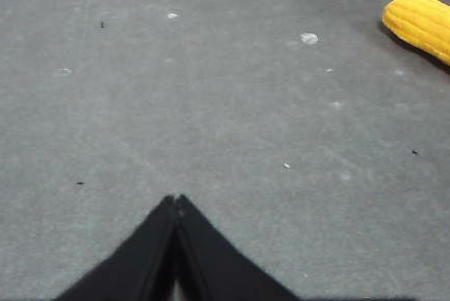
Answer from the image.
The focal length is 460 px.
### how far in front of the tool tip is the yellow corn cob at column 444, row 35, along the approach
26.8 cm

### Gripper-to-yellow corn cob at column 444, row 35 alignment offset, please.
Right: 21.4 cm, up: 0.1 cm

